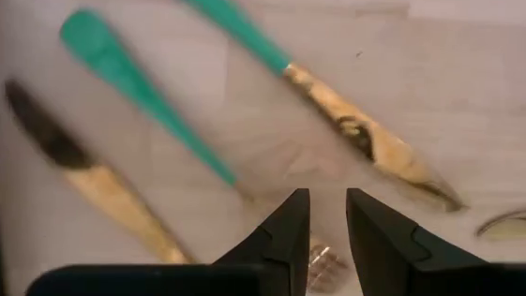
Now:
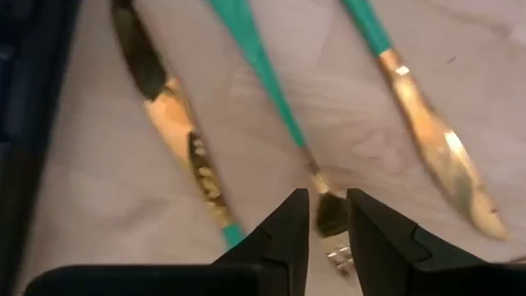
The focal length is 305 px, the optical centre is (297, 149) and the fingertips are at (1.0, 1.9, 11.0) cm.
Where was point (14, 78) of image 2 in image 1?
out of view
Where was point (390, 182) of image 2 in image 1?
[335, 188]
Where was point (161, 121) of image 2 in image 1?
[99, 197]
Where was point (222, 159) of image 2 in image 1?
[166, 214]
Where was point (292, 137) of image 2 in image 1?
[222, 177]
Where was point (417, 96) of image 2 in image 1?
[337, 99]
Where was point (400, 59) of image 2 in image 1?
[307, 69]
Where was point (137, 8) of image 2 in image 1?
[35, 100]
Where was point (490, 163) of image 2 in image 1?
[429, 140]
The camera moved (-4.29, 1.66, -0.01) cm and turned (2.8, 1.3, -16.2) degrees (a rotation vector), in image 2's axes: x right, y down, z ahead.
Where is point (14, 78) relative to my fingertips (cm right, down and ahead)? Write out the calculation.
Same point in image 1: out of view, so can't triangulate
Estimated depth ~ 13.7 cm
Right of the camera ~ -12.9 cm
Down from the camera ~ -3.3 cm
From the fingertips = (right, down, depth) - fingertips = (-12.9, -3.3, 13.7) - (1.0, 1.9, 11.0) = (-13.9, -5.2, 2.7) cm
Between the fingers? no
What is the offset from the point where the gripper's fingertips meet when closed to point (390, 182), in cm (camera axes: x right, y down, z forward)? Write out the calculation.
Same point in image 1: (335, 188)
Lens distortion: small
Without the rotation = (335, 188) rotated by (-2.8, -1.3, 16.2) degrees = (314, 211)
Shift in x = 314 - 390 = -76 px
Pixels from centre = 314 - 297 = 17 px
Depth = (focal length * move right - pixels from centre * move ahead) / shift = (305 * (-4.29) - 17 * (-0.01)) / (-76) = (-1308.45 - (-0.17)) / (-76) = -1308.28 / (-76) = 17.2 cm
Right of the camera = (x - centre x) * depth / focal length = (390 - 297) * 17.2 / 305 = 5.2 cm
Down from the camera = (y - centre y) * depth / focal length = (182 - 149) * 17.2 / 305 = 1.9 cm
From the fingertips = (right, down, depth) - fingertips = (5.2, 1.9, 17.2) - (1.0, 1.9, 11.0) = (4.2, 0.0, 6.2) cm
Between the fingers? no
